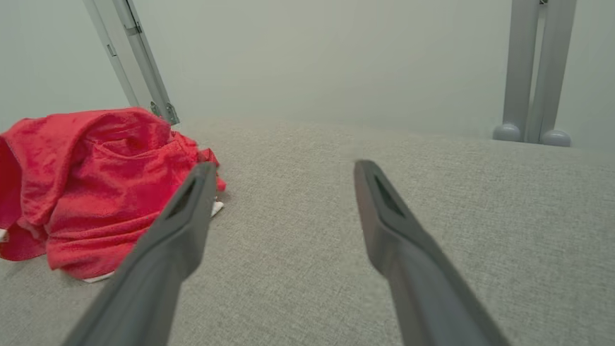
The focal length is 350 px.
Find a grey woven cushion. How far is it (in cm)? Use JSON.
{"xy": [575, 231], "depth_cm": 21.9}
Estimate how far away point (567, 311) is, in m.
0.18
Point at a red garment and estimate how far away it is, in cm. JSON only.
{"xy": [85, 171], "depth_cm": 30.1}
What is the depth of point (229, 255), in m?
0.27
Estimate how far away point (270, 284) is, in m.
0.24
